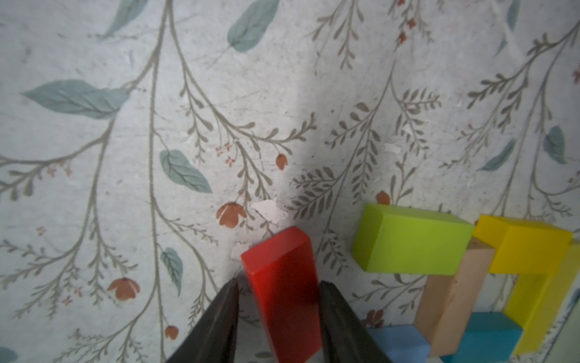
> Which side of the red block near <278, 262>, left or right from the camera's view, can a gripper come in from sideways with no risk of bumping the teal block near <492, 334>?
left
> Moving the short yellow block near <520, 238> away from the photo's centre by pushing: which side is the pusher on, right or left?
left
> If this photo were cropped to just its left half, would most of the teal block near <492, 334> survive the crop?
no
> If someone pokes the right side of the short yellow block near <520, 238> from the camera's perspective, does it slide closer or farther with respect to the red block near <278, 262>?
closer
